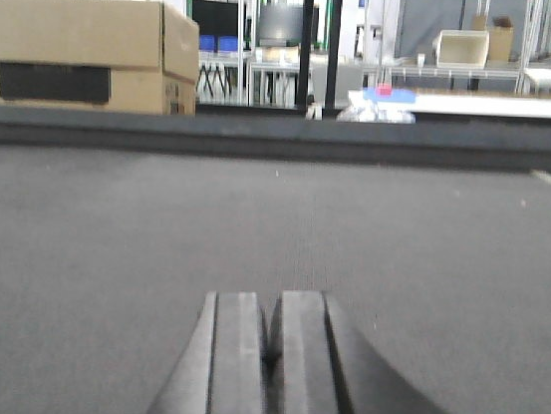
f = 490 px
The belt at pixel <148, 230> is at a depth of 61.9 cm.
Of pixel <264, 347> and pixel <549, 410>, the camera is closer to pixel <264, 347>.
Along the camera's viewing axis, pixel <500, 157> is 94.7 cm out.
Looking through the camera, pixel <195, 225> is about 64.1 cm away.
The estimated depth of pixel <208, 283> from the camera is 49.7 cm.
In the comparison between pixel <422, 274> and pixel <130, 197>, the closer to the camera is pixel <422, 274>.
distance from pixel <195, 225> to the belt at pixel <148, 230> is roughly 6.0 cm
